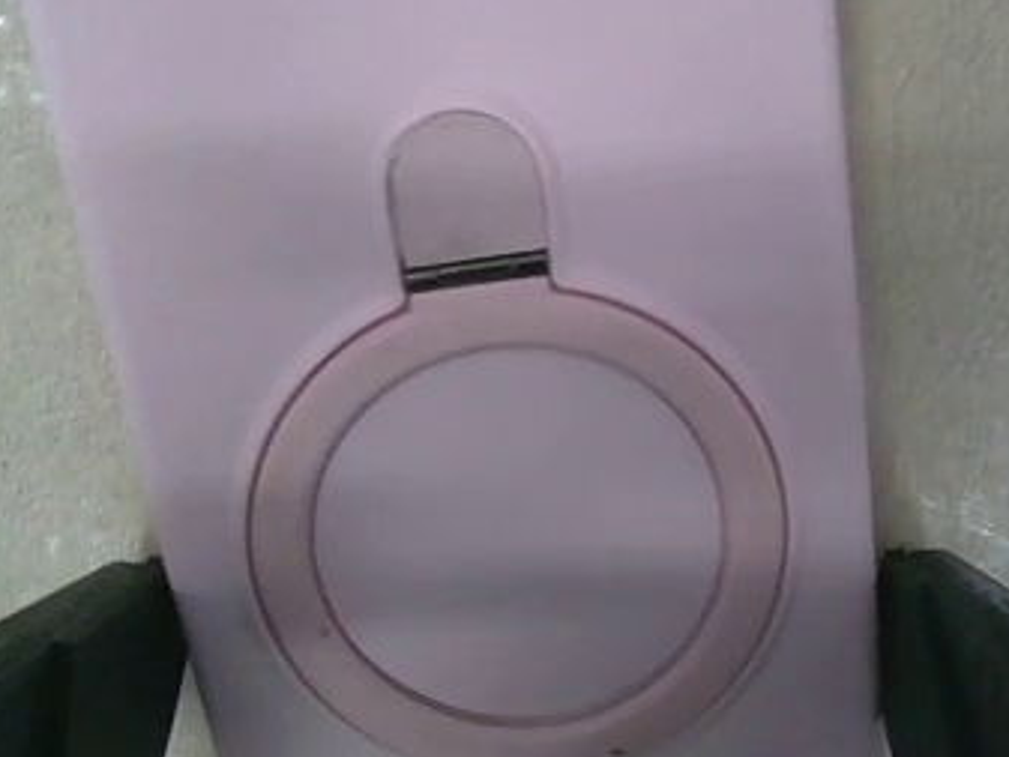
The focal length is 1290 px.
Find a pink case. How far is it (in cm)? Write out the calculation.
Location: (435, 13)
Endpoints: (143, 466), (863, 394)
Apparent size = √((863 − 143)² + (466 − 394)²) = 724 px
Real size ≈ 7.7 cm
Depth = focal length × real size ÷ apparent size = 1290 × 7.7 ÷ 724 = 13.7 cm
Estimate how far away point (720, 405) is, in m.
0.14
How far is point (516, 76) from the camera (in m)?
0.13
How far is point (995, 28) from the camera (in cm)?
13.2
